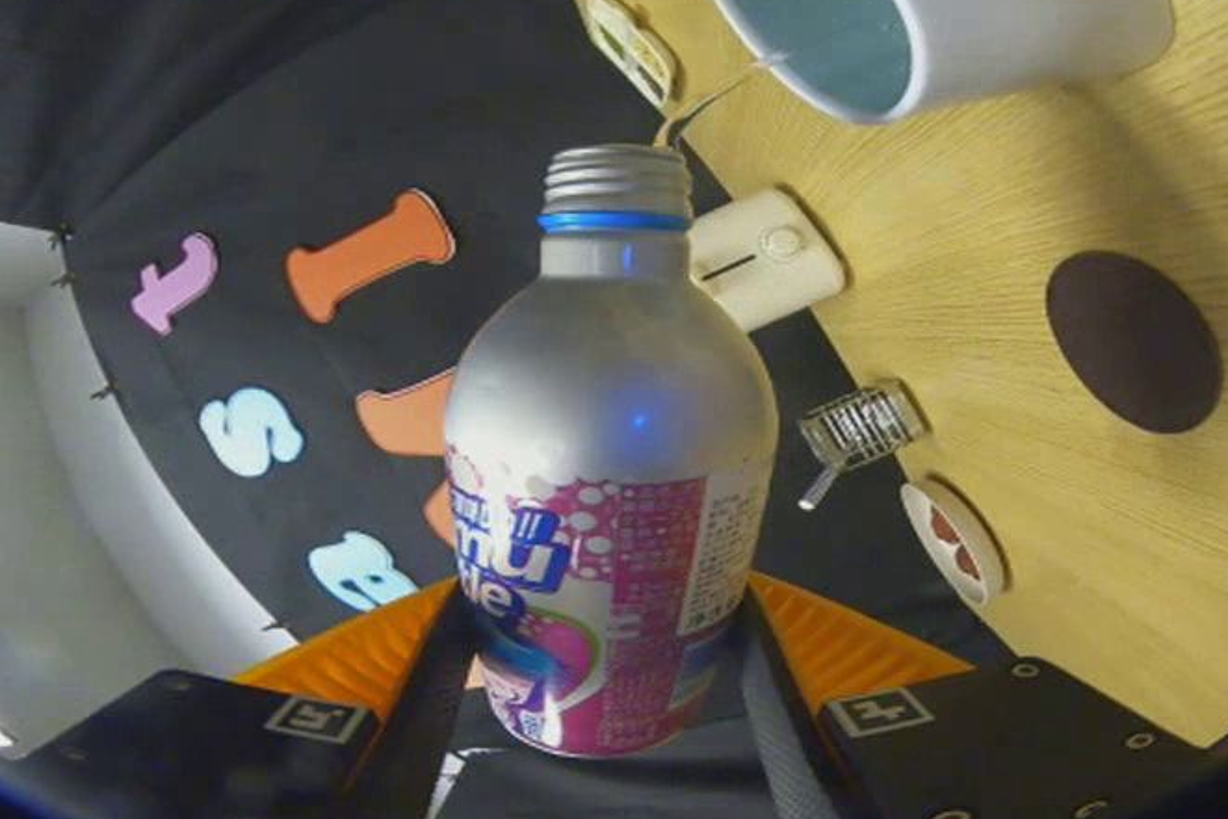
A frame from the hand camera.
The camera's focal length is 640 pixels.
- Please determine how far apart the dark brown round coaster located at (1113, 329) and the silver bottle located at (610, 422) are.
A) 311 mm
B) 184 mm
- B
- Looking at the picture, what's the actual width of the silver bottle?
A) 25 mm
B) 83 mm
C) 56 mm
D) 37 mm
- C
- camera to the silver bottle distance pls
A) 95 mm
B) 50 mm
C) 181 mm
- A
